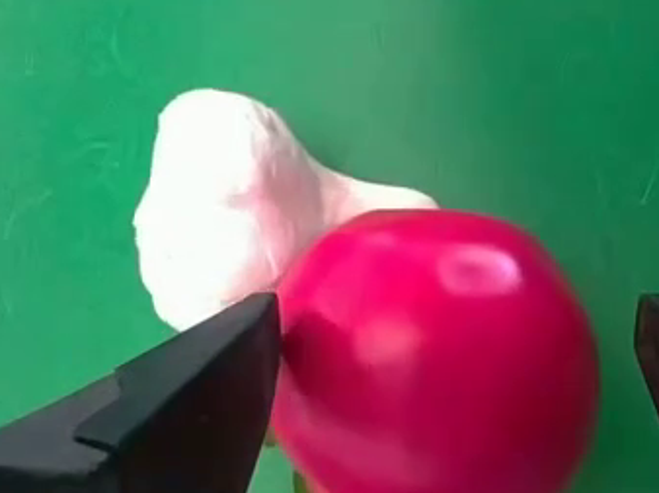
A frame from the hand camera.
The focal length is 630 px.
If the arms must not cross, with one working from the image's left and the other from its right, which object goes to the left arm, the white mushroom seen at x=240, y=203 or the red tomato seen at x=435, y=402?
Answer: the white mushroom
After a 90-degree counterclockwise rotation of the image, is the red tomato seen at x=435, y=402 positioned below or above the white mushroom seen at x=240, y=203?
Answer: above
